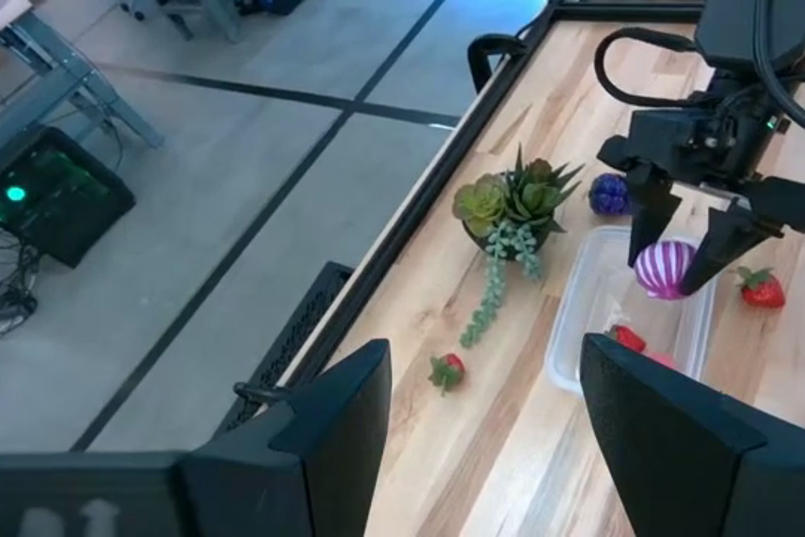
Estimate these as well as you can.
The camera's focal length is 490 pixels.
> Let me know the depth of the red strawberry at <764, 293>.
roughly 428 millimeters
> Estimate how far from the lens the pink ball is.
roughly 389 millimeters
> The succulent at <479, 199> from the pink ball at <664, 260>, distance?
roughly 199 millimeters
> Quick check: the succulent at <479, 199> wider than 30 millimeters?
yes
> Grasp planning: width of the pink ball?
roughly 38 millimeters
